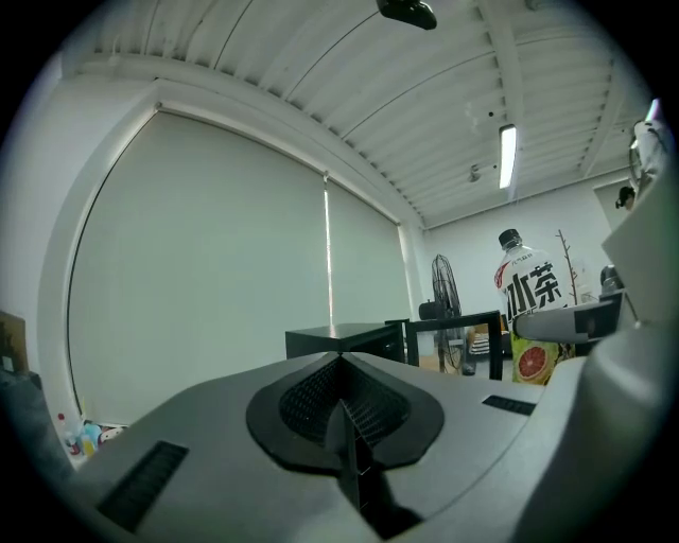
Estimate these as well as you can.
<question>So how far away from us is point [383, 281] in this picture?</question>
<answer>Point [383, 281] sits 211.6 cm from the camera.</answer>
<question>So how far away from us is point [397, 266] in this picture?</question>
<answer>Point [397, 266] sits 253.0 cm from the camera.</answer>
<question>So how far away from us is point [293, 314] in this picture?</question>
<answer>Point [293, 314] sits 114.4 cm from the camera.</answer>
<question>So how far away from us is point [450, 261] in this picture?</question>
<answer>Point [450, 261] sits 304.8 cm from the camera.</answer>
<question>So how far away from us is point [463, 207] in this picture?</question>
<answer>Point [463, 207] sits 279.6 cm from the camera.</answer>
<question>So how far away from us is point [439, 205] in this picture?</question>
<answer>Point [439, 205] sits 285.2 cm from the camera.</answer>
